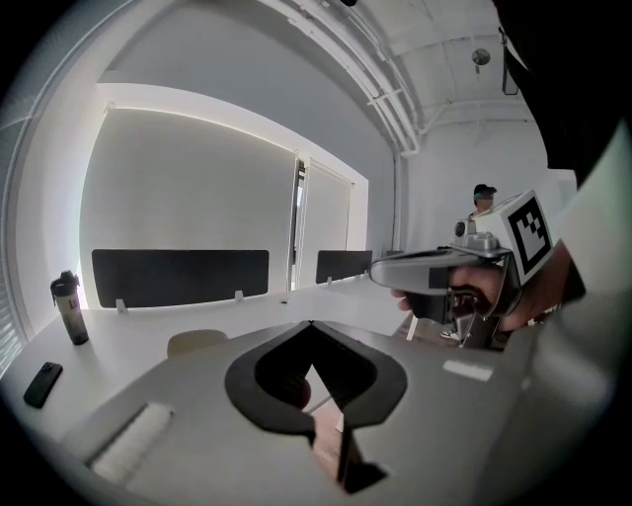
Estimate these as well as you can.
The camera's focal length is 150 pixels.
Does the camera see the case at column 197, row 343 at a greater distance than the spot at column 375, row 121? Return a boolean.
False
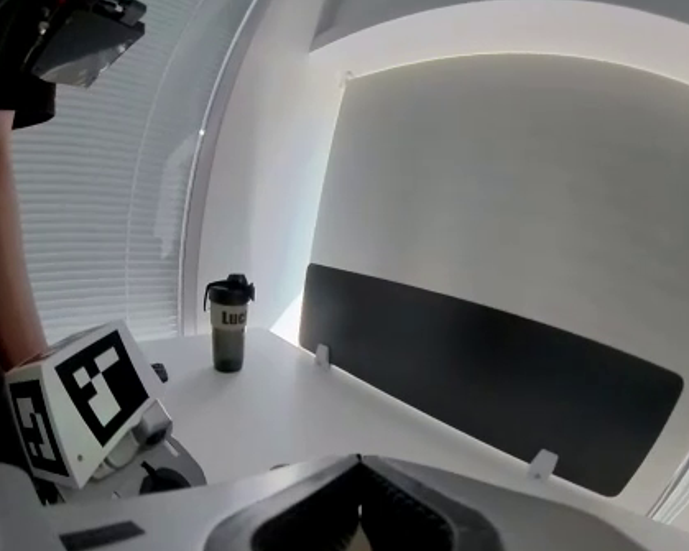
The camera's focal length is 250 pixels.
Does the camera see the spot at column 152, row 277 at a greater distance than the spot at column 538, row 240? Return a boolean.
True
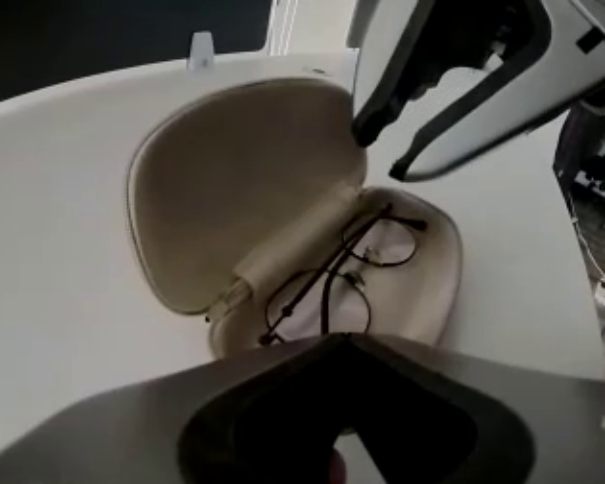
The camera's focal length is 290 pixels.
Does the camera see the spot at column 337, row 27 at a greater distance than the spot at column 448, row 158? Return a boolean.
True
